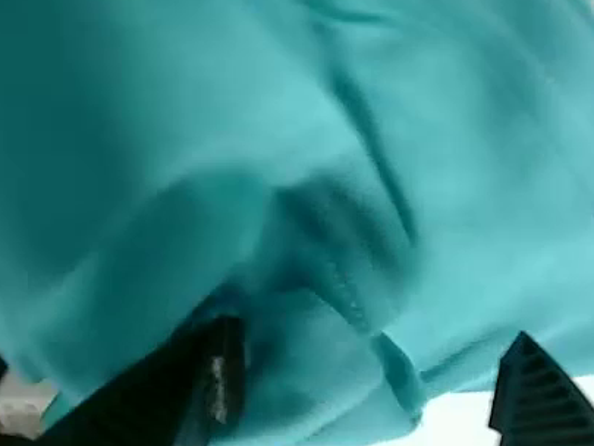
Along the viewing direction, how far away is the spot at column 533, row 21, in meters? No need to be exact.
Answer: 0.10 meters.
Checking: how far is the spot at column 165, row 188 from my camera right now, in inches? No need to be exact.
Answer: 5 inches.
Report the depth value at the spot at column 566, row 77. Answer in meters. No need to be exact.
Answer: 0.11 meters.
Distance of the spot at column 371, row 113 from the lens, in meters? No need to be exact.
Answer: 0.12 meters.
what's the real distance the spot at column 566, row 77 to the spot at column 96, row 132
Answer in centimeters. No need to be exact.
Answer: 9 centimeters.
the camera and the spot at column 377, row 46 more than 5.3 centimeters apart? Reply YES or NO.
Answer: YES.
